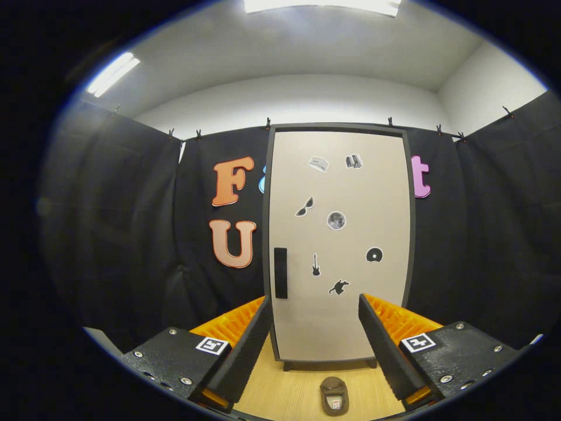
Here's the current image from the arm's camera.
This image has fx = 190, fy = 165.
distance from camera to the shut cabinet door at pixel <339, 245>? The shut cabinet door at pixel <339, 245> lies at roughly 16.3 in from the camera.
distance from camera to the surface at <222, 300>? The surface at <222, 300> lies at roughly 39.3 in from the camera.
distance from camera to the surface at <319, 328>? The surface at <319, 328> lies at roughly 15.9 in from the camera.
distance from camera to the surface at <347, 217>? The surface at <347, 217> lies at roughly 16.4 in from the camera.
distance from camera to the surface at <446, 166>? The surface at <446, 166> lies at roughly 31.9 in from the camera.
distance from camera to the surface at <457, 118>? The surface at <457, 118> lies at roughly 38.2 in from the camera.
